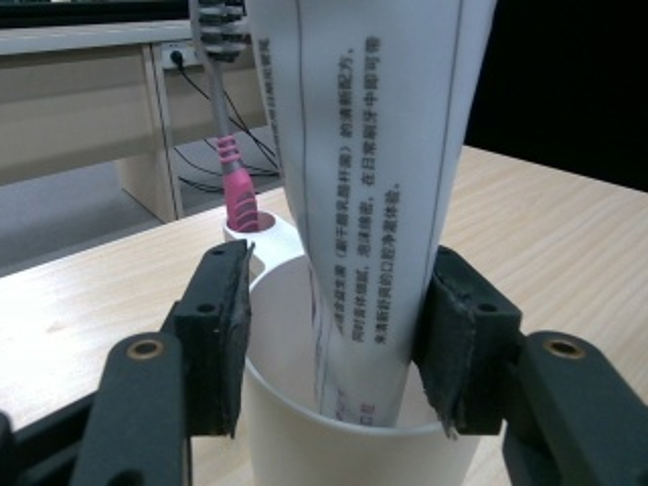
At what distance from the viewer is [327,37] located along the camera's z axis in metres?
0.055

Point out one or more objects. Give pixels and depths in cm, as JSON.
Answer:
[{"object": "toothpaste tube", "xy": [369, 183], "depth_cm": 6.6}]

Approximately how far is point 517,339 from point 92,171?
2.220 m

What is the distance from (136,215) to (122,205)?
0.422 feet

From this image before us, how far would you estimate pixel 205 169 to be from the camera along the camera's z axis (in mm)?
1476

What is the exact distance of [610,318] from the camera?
28.5 centimetres

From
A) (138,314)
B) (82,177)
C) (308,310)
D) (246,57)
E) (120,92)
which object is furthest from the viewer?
(82,177)

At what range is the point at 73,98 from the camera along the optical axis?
3.318 feet

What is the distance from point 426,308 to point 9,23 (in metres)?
0.867

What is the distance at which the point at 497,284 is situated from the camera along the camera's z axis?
31.2 centimetres

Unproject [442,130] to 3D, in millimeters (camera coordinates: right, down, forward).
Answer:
(16, -16, 62)

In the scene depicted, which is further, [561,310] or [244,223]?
[561,310]

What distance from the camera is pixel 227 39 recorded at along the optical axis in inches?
5.39

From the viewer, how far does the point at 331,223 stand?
70 mm

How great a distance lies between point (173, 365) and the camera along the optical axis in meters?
0.062

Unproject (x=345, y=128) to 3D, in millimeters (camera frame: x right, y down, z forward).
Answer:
(3, -16, 61)

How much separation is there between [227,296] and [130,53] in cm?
117.1

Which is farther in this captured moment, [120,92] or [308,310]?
[120,92]
